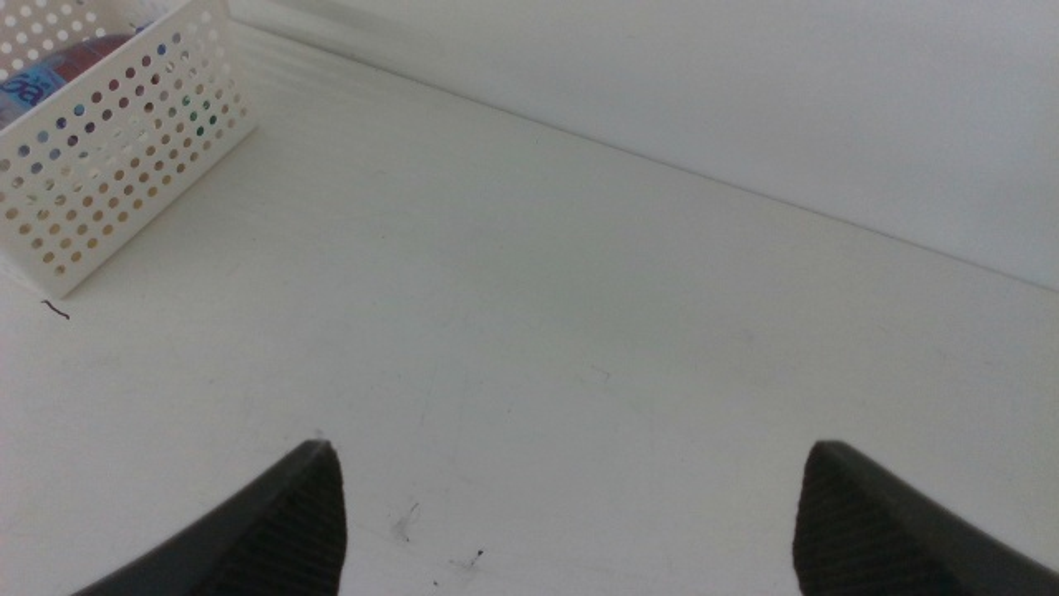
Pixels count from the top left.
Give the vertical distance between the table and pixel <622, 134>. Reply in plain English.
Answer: Measured up from the table, pixel <622, 134> is at 0.7 in.
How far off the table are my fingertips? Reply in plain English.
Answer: To bring its tips level with the table, the hand must descend 13.1 in.
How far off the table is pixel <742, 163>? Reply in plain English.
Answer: Relative to the table, the height of pixel <742, 163> is 1.1 in.
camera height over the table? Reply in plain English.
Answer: The lens's height over the table is 17.6 in.
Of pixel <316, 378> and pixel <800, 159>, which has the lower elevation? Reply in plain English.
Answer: Of pixel <316, 378> and pixel <800, 159>, pixel <316, 378> is lower.
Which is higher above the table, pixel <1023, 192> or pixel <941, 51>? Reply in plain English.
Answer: Of pixel <1023, 192> and pixel <941, 51>, pixel <941, 51> is higher.
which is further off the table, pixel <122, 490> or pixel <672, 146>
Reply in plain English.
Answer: The one that's higher is pixel <672, 146>.
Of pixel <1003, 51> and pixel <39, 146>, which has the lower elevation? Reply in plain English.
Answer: The one that's lower is pixel <39, 146>.
